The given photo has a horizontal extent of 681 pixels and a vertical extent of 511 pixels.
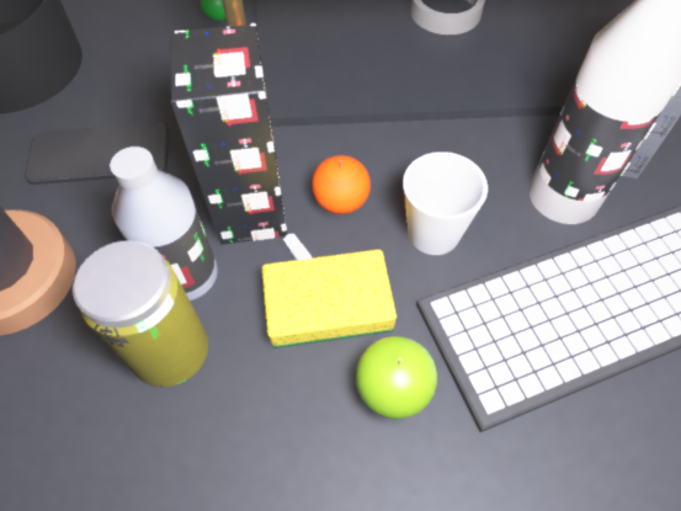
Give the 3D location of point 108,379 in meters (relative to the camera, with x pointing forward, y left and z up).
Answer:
(0.518, 0.204, -0.110)

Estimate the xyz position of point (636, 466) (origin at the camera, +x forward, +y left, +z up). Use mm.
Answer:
(475, -246, -175)

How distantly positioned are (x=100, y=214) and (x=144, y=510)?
300mm

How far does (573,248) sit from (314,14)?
1.454 ft

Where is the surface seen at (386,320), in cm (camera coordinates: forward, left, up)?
(51.4, -4.1, -5.8)

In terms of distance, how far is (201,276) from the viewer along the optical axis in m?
0.54

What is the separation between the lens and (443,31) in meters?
0.73

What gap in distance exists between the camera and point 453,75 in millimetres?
696

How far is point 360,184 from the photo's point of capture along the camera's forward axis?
57.1 centimetres

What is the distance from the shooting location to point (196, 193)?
2.046ft

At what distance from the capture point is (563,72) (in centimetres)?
69.8

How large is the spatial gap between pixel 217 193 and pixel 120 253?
120 mm

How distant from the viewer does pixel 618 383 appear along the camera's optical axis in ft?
1.68

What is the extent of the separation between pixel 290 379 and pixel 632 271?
34.1 centimetres

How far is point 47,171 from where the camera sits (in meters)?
0.63

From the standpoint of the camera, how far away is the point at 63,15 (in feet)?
2.24
